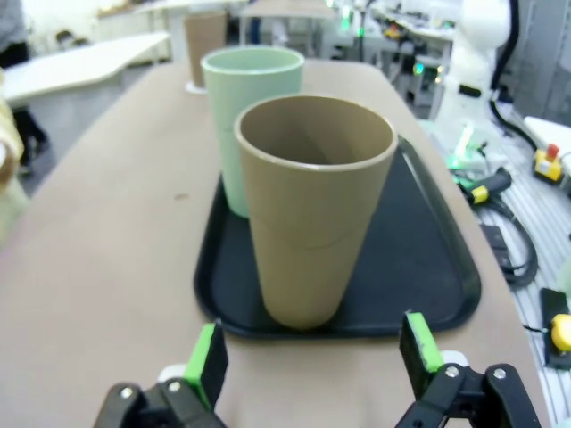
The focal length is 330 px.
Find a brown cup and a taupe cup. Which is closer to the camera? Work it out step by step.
Brown cup: at (205, 27), depth ~ 51.9 cm
Taupe cup: at (316, 153), depth ~ 21.8 cm
Compare the depths: 21.8 < 51.9
Closer to the camera: taupe cup
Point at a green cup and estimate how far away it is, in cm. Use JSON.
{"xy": [244, 76], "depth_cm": 22.7}
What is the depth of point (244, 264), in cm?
29.6
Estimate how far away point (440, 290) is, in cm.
27.4
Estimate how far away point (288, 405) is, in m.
0.204
